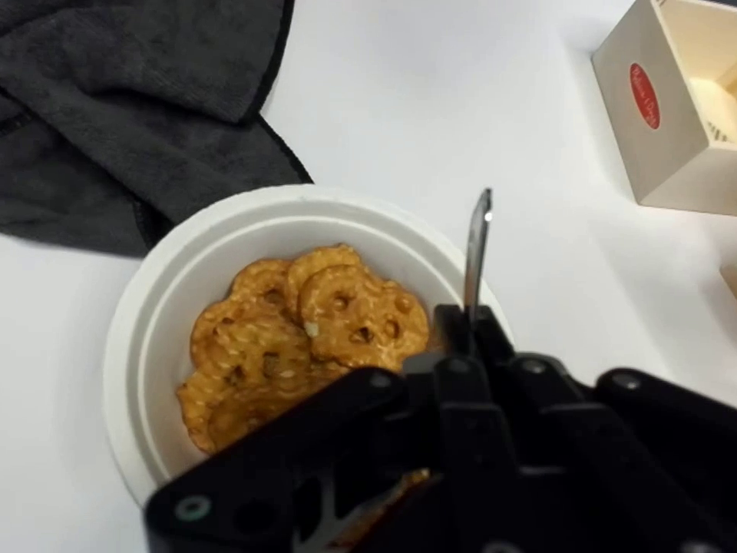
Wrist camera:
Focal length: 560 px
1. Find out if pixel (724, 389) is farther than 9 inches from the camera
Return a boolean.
True
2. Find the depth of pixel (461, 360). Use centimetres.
12.9
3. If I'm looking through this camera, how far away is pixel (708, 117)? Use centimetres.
43.0
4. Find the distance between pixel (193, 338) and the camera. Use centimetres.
22.7
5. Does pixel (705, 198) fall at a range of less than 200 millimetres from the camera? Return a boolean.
False
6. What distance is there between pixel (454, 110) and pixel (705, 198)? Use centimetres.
17.1
